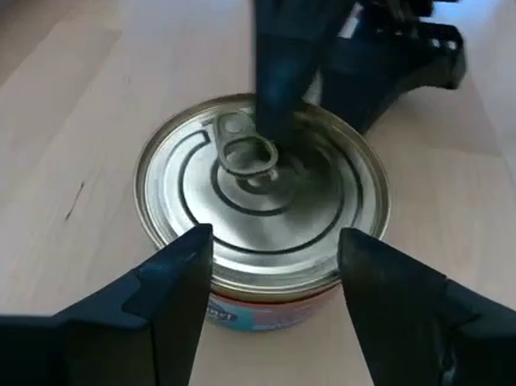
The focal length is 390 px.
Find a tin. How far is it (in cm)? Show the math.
Location: (279, 208)
Edges: (195, 106), (334, 291)
Apparent size = sqrt((334 - 195)**2 + (291 - 106)**2) = 231 px
Real size ~ 7.6 cm
Distance from the camera = focal length * real size / apparent size = 390 * 7.6 / 231 = 12.8 cm
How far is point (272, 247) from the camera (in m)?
0.113
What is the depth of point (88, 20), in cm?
26.3
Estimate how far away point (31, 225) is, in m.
0.168
